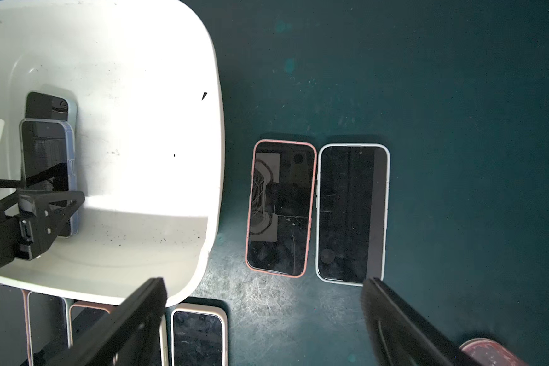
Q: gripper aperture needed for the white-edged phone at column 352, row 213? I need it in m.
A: around 0.08 meters
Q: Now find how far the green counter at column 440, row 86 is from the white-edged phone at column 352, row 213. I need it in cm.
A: around 16 centimeters
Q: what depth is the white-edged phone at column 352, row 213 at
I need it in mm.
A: around 248 millimeters
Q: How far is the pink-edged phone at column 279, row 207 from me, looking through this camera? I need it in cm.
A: around 26 centimeters
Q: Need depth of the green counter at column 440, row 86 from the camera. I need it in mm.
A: around 231 millimeters
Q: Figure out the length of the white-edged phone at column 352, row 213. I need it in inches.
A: around 6 inches
